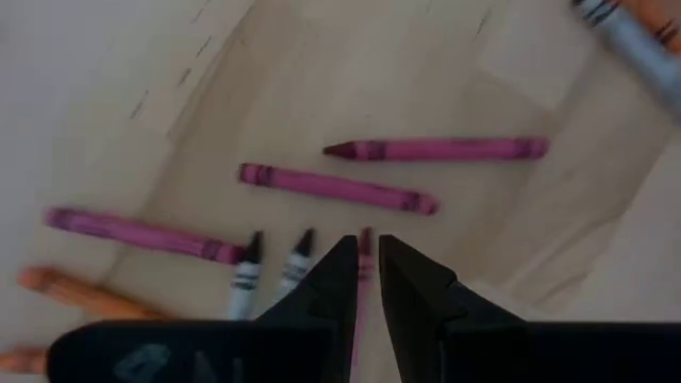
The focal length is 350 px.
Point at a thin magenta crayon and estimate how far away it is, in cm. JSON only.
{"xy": [524, 148], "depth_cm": 14.6}
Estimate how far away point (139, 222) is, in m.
0.144
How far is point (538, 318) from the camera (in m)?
0.152
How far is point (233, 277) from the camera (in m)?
0.147
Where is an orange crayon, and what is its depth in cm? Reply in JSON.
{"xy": [40, 280], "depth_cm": 14.1}
